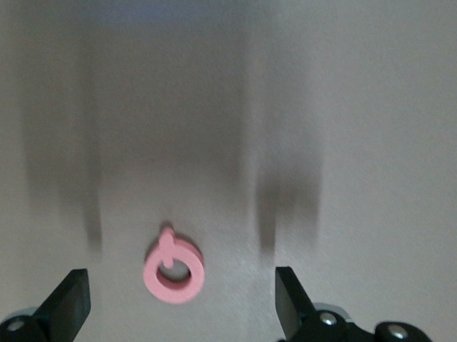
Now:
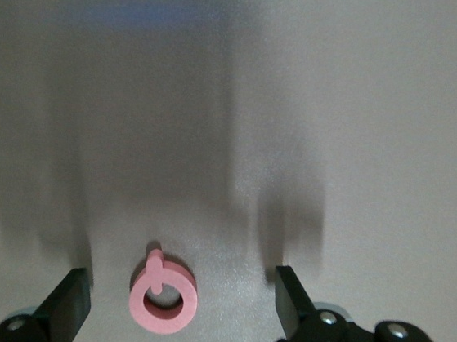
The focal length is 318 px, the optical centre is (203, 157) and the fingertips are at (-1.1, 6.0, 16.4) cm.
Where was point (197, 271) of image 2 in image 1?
[204, 249]
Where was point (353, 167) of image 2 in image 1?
[351, 160]
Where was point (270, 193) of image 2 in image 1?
[273, 182]
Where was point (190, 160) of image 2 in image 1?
[201, 149]
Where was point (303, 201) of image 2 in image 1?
[303, 189]
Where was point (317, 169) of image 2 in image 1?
[317, 160]
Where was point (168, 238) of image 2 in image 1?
[180, 218]
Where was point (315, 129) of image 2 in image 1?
[316, 123]
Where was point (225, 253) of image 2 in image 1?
[230, 234]
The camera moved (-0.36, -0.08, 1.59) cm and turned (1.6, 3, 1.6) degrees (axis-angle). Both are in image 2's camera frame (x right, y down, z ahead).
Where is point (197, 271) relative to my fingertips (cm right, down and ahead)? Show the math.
In image 1: (204, 249)
Lens distortion: small, but the parallax is too slight for a reliable depth
Depth ≈ 15.3 cm
Right of the camera = (x - centre x) · depth / focal length = (197 - 203) · 15.3 / 318 = -0.3 cm
Down from the camera = (y - centre y) · depth / focal length = (271 - 157) · 15.3 / 318 = 5.5 cm
Offset = (right, down, depth) - fingertips = (-0.3, 5.5, 15.3) - (-1.1, 6.0, 16.4) = (0.8, -0.5, -1.1) cm
If I closed now, would that point be between the fingertips? yes
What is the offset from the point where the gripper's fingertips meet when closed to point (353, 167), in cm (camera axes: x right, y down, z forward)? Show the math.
In image 1: (351, 160)
Lens distortion: small
Without the rotation = (351, 160) rotated by (-1.6, -3, -1.6) degrees = (331, 165)
Disparity in x = 331 - 353 = -22 px
Pixels from centre = 331 - 203 = 128 px
Depth = (focal length · move right - pixels from centre · move ahead) / disparity = (318 · (-0.36) - 128 · 1.59) / (-22) = (-114.48 - 203.52) / (-22) = -318 / (-22) = 14.5 cm
Right of the camera = (x - centre x) · depth / focal length = (353 - 203) · 14.5 / 318 = 6.8 cm
Down from the camera = (y - centre y) · depth / focal length = (167 - 157) · 14.5 / 318 = 0.5 cm
Offset = (right, down, depth) - fingertips = (6.8, 0.5, 14.5) - (-1.1, 6.0, 16.4) = (7.9, -5.5, -1.9) cm
If I closed now, would that point be between the fingertips? no
